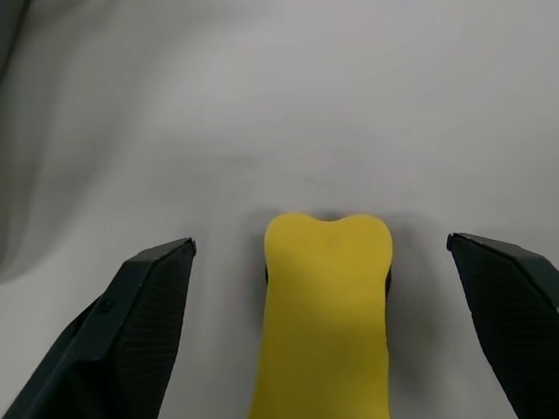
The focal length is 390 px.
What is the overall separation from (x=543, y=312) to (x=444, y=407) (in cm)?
5.3

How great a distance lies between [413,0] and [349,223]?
12.6 centimetres

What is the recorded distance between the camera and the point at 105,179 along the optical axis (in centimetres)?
14.9

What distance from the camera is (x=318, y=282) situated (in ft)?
0.349

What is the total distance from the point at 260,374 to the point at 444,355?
0.054m

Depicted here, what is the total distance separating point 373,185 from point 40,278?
0.121 metres

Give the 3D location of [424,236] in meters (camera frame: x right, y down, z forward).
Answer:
(0.048, 0.009, 0.128)

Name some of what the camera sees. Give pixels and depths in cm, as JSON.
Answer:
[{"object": "yellow eraser", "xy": [327, 315], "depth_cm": 10.2}]

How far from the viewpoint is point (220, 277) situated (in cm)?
13.1

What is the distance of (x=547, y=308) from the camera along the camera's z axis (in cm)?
6.6

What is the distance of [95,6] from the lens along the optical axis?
194 millimetres

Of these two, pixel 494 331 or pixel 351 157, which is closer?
pixel 494 331

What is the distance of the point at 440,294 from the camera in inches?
4.65

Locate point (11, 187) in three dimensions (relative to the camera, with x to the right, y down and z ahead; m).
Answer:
(-0.104, -0.008, 0.150)

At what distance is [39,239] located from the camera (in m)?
0.140

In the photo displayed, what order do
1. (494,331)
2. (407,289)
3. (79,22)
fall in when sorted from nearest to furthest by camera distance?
1. (494,331)
2. (407,289)
3. (79,22)

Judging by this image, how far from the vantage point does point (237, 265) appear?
5.20 inches

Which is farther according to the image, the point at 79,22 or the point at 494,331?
the point at 79,22
